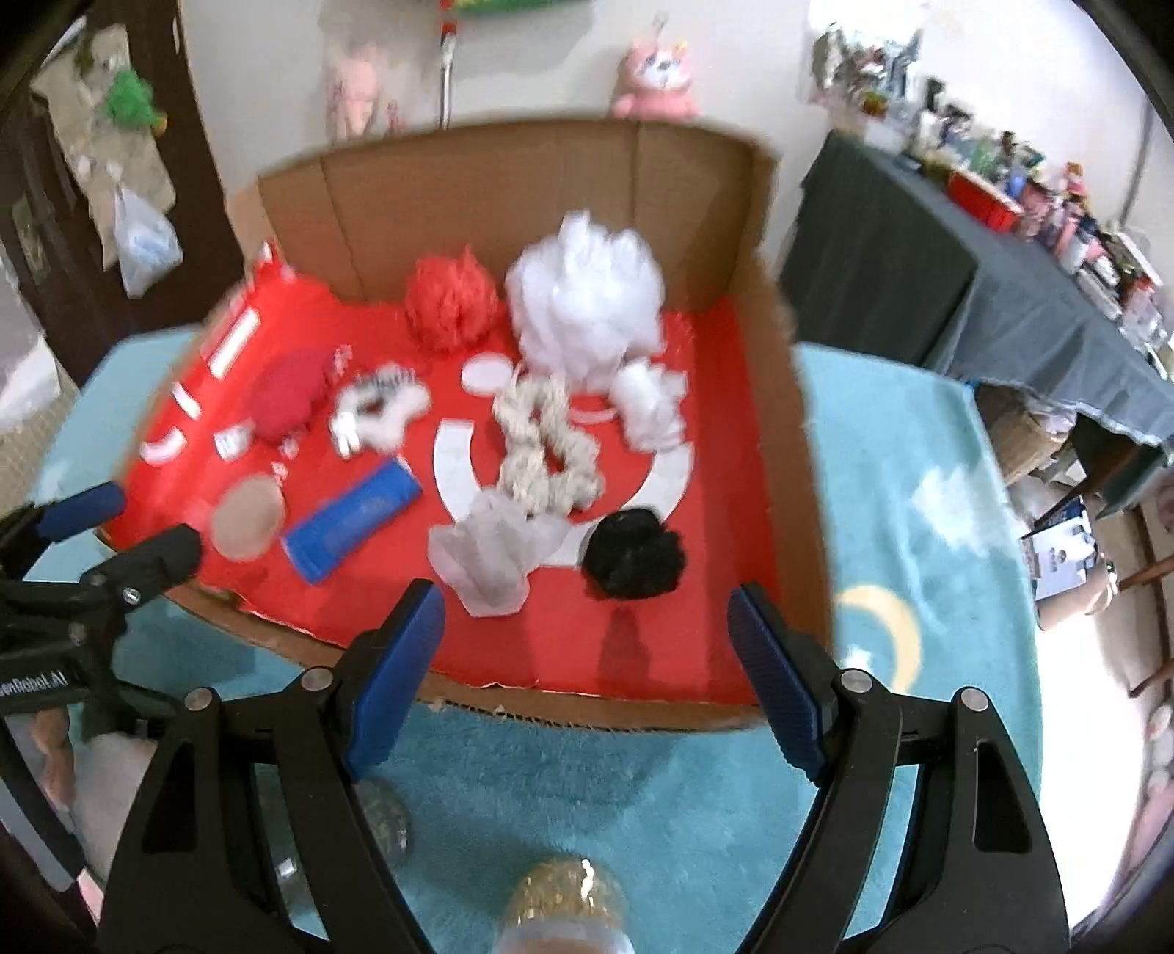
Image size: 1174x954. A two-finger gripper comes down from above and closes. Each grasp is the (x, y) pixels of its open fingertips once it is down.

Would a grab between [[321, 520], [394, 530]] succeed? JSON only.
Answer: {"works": false, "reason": "slips"}

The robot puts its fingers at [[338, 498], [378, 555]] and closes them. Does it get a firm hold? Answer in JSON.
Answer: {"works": true}

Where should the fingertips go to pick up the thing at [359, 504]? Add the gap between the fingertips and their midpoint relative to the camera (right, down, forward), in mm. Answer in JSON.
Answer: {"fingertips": [[291, 576], [419, 467]], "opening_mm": 90, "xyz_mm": [-116, 27, 208]}

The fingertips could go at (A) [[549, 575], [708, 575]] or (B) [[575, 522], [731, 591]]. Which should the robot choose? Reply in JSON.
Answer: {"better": "A", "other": "blocked"}

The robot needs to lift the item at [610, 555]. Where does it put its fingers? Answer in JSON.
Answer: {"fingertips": [[569, 570], [688, 560]]}

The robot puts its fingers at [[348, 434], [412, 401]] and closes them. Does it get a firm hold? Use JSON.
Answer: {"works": false, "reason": "too_narrow"}

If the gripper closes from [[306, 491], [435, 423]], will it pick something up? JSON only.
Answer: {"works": false, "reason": "slips"}

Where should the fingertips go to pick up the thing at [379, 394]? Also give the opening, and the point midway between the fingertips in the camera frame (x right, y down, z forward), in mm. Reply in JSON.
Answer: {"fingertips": [[319, 452], [441, 385]], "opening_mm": 84, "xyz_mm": [-120, -30, 247]}

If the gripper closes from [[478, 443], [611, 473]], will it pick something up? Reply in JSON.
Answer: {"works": true}

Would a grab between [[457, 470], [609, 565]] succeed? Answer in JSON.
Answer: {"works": false, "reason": "blocked"}

